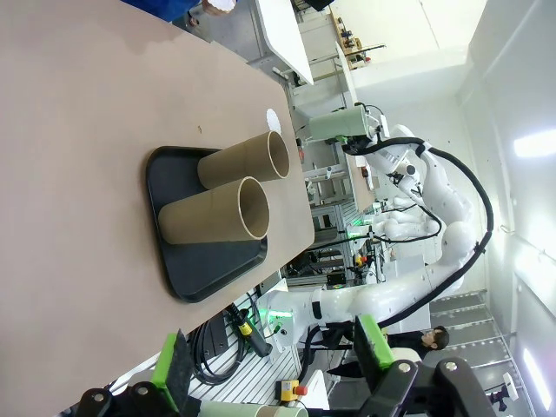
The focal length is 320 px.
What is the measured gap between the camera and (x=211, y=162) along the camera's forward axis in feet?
1.80

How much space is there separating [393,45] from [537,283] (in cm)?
314.5

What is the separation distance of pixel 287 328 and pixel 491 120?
3.53 meters

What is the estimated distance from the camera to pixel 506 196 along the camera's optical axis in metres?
3.02

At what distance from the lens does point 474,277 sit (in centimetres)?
396.2

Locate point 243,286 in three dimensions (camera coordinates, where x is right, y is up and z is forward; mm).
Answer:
(-71, -154, 648)

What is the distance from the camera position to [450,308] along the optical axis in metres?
4.08

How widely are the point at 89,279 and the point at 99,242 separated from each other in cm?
4.9

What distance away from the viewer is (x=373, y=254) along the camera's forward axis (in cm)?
279.2

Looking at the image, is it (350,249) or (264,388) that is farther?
(350,249)

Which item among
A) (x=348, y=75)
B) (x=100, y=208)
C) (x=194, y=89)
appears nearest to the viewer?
(x=100, y=208)

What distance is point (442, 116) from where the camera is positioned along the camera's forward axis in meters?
3.73

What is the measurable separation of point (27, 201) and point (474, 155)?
462.3 cm

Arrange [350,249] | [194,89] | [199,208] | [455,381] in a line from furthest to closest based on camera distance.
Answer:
[350,249] → [194,89] → [199,208] → [455,381]

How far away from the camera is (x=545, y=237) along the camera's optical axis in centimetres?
228.3

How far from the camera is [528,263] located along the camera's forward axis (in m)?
2.62

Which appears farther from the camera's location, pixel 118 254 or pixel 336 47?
pixel 336 47

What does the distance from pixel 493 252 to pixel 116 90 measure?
456.8 centimetres

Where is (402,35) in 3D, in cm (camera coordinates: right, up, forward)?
(149.0, 211.9, 312.7)

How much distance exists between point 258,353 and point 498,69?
3.52m

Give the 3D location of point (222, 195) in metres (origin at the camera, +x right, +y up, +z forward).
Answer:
(-0.072, 0.023, 0.408)

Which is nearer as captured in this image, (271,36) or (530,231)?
(271,36)

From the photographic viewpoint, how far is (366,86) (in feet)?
11.35
